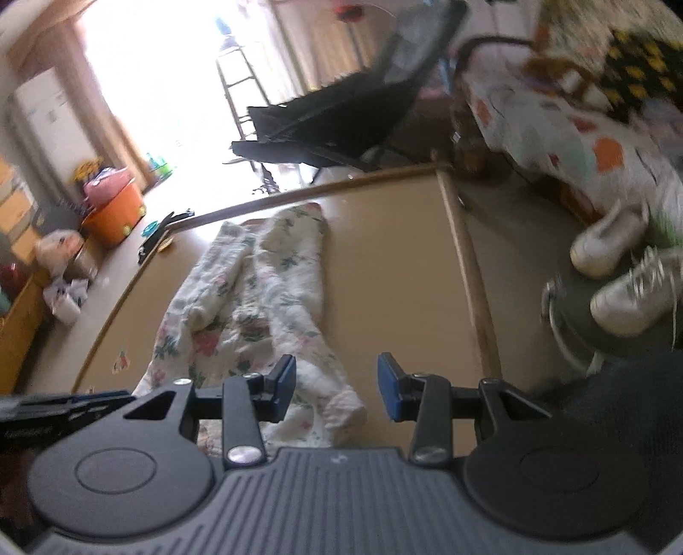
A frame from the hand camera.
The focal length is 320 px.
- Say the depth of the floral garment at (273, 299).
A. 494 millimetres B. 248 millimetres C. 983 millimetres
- B. 248 millimetres
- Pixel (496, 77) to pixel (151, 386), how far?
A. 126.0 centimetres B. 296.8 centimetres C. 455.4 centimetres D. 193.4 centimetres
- A. 126.0 centimetres
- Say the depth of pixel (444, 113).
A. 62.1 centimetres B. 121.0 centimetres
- B. 121.0 centimetres
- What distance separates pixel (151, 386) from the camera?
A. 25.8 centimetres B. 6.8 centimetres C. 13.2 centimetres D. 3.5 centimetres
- A. 25.8 centimetres
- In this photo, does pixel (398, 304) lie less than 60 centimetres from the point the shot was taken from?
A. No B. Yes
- B. Yes
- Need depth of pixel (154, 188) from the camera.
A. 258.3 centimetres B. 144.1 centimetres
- A. 258.3 centimetres
